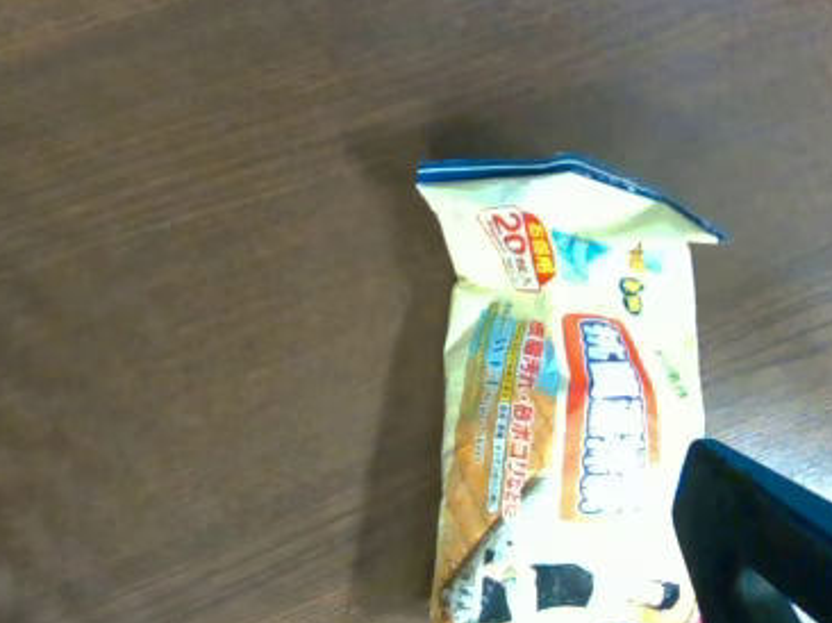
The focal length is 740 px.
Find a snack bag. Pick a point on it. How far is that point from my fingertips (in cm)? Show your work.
Where the fingertips would meet: pixel (312, 486), depth ~ 9.5 cm
Snack bag: pixel (576, 417), depth ~ 29.3 cm
Forward = object depth - fingertip depth = 29.3 - 9.5 = 19.8 cm
Right of the fingertips ~ 10.3 cm
Down from the fingertips ~ 4.3 cm
Distance = sqrt(forward**2 + right**2 + down**2) = sqrt(19.8**2 + 10.3**2 + 4.3**2) = 22.7 cm
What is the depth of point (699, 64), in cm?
37.3
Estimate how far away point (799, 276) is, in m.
0.365
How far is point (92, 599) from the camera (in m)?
0.326
